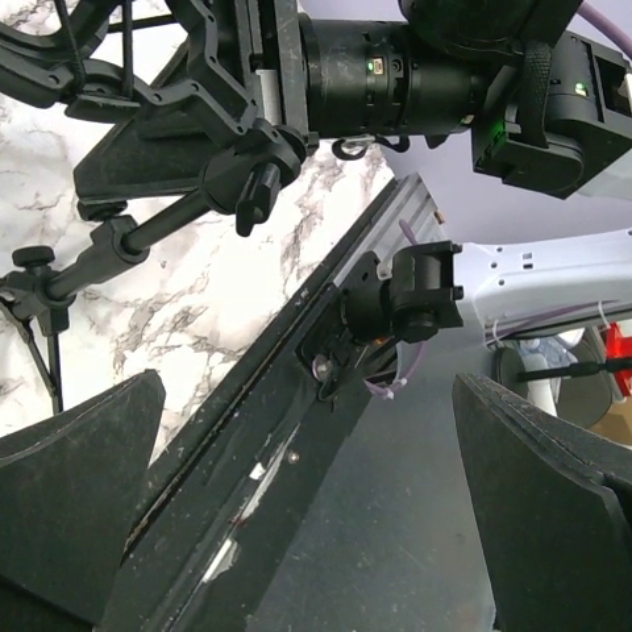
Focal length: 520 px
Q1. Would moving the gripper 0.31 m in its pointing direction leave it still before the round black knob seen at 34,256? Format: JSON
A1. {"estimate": false}

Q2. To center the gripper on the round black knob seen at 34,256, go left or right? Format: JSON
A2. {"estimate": "left"}

